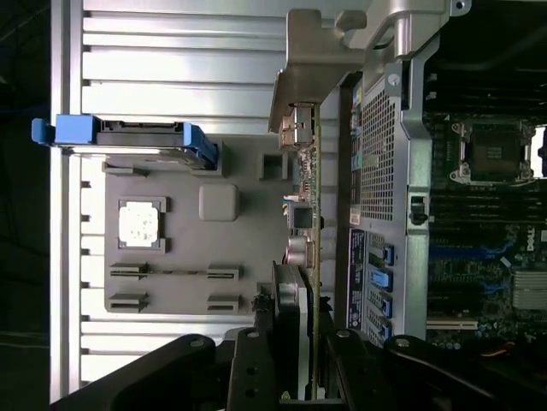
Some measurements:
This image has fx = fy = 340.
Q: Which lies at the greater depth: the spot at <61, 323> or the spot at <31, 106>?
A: The spot at <31, 106>
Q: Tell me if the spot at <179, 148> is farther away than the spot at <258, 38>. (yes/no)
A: No
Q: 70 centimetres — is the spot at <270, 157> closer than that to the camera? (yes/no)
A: Yes
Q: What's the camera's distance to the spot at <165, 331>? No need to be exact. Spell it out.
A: Forty centimetres
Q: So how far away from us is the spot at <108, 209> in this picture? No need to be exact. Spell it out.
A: Thirty-nine centimetres
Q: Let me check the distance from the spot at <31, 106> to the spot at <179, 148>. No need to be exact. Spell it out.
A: One hundred twenty-nine centimetres
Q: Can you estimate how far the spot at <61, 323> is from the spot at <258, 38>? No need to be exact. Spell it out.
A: Forty-two centimetres
